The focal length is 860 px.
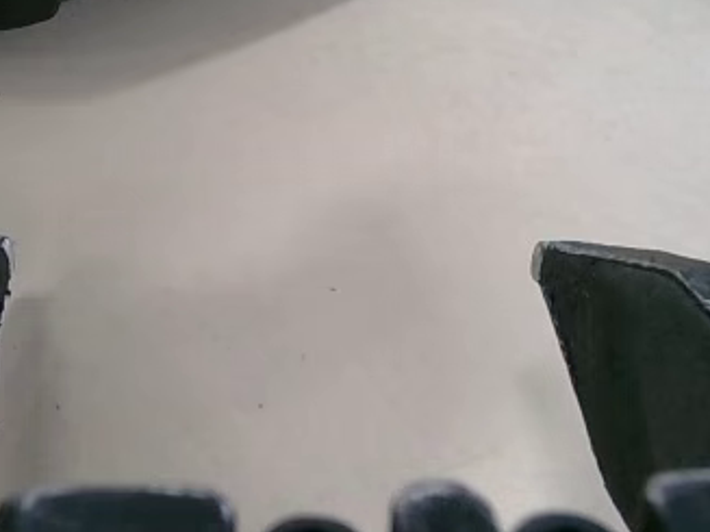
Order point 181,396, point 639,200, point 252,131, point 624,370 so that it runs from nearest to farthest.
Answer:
point 624,370 < point 181,396 < point 252,131 < point 639,200

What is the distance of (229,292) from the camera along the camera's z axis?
124mm

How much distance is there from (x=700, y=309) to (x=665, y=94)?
0.13 meters

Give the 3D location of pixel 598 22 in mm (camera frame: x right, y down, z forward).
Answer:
(54, -55, 202)

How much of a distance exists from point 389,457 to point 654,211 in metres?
0.08

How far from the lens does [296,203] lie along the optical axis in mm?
138

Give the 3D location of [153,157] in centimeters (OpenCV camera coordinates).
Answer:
(-3.2, -1.7, 13.1)

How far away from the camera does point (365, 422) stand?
0.12 meters

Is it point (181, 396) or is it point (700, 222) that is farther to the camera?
point (700, 222)

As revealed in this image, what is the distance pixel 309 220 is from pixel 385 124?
30mm

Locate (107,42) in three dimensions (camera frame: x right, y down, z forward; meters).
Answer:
(-0.042, -0.038, 0.141)

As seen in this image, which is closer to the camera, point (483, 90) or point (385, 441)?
point (385, 441)

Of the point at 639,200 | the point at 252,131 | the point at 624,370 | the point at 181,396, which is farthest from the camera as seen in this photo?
the point at 639,200

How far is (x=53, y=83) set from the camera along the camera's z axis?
0.13 m

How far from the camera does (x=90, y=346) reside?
111 millimetres

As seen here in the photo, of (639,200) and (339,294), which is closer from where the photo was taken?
(339,294)

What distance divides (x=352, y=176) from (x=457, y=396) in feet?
0.14

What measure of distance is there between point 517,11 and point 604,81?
24 mm

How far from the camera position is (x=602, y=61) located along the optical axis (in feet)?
0.64

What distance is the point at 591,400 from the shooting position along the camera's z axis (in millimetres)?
101

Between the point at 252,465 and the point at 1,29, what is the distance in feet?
0.27

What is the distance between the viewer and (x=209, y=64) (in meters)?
0.15

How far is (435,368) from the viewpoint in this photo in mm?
130
